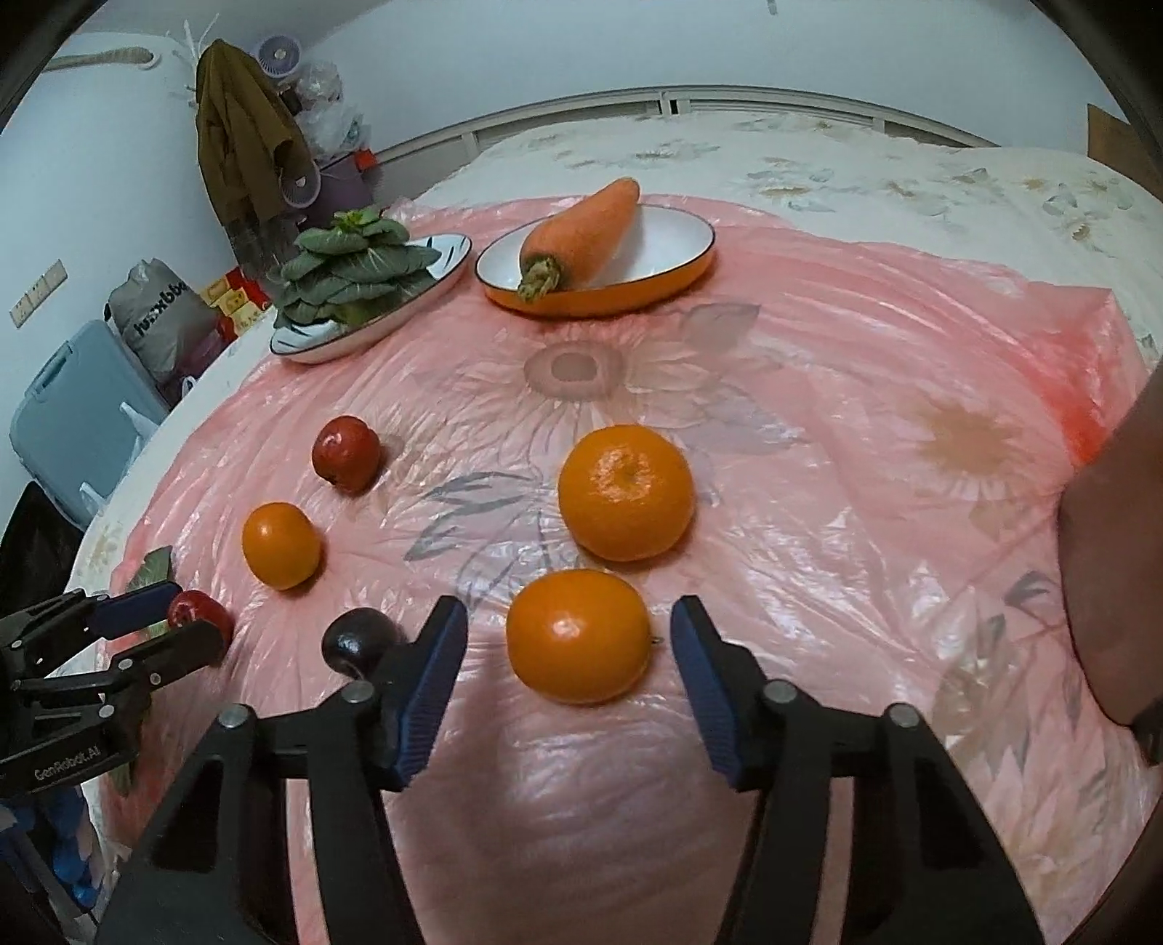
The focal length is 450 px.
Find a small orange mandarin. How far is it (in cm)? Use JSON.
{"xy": [578, 637], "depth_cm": 10.9}
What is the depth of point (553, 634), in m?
0.11
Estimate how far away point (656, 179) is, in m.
0.42
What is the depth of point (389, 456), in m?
0.20
